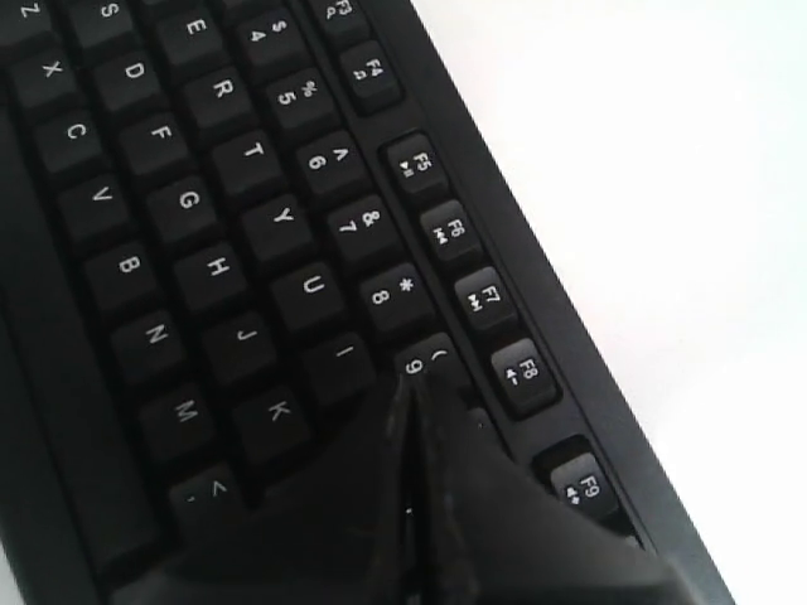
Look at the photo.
[request] Give the straight-line distance between the keyboard @ (270, 238) and the tool tip.
A. 6.3 cm
B. 2.9 cm
C. 13.8 cm
[reply] A. 6.3 cm
